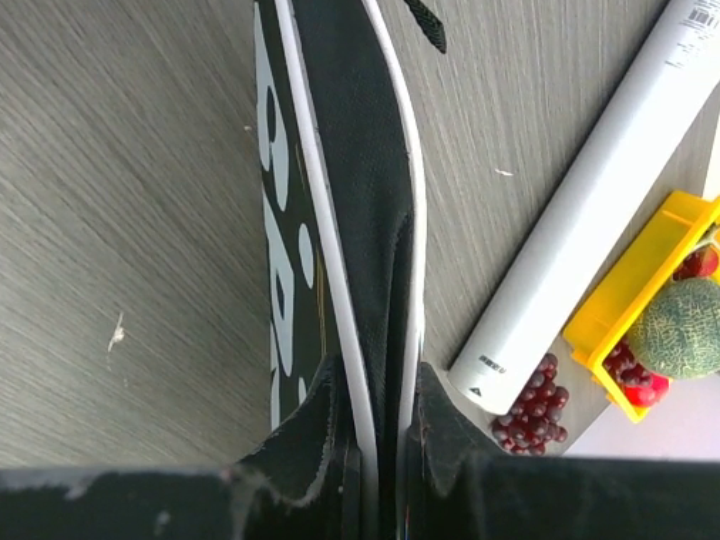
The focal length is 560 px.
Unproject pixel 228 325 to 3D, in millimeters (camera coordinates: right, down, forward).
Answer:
(-78, 33, 338)

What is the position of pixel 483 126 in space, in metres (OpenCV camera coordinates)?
(0.085, -0.099, 0.386)

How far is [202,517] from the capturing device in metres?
0.036

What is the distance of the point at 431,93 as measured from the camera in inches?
13.53

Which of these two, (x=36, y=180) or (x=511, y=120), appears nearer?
(x=36, y=180)

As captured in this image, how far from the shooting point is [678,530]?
3.4 centimetres

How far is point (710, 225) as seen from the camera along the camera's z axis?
0.603 m

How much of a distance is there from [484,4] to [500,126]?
87mm

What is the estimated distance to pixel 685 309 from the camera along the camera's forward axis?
0.567m

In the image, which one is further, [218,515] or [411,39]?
[411,39]

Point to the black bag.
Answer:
(343, 140)

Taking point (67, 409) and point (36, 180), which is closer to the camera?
point (36, 180)

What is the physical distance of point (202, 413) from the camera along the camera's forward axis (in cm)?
36.1

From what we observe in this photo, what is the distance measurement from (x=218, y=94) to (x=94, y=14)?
0.192 ft

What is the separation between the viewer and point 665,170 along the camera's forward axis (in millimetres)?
605

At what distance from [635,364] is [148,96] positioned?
2.168 ft

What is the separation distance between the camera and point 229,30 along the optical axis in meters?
0.256

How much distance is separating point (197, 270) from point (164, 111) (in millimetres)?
86
